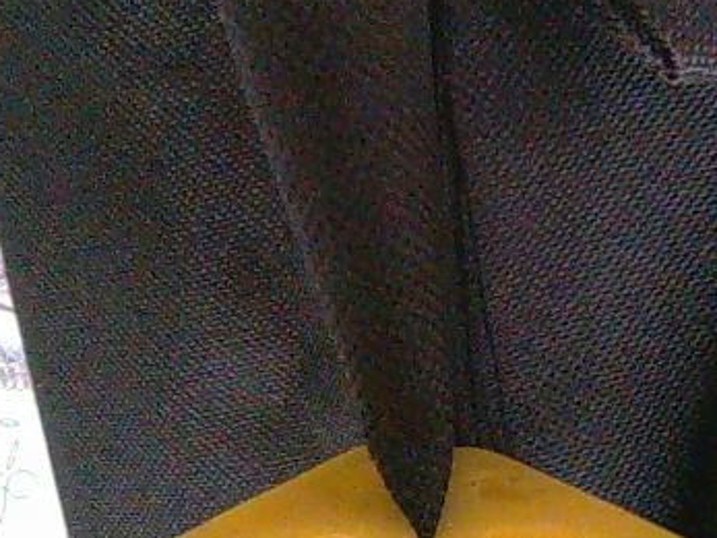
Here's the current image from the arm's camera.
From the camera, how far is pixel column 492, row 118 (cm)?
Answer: 11.3 centimeters
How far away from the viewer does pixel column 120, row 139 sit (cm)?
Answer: 12.0 centimeters
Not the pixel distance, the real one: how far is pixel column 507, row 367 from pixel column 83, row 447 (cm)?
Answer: 6.5 centimeters
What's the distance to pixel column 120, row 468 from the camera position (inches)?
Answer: 5.0 inches
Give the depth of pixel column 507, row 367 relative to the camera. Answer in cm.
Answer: 11.7 centimeters
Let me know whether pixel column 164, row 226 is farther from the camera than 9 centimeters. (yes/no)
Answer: Yes
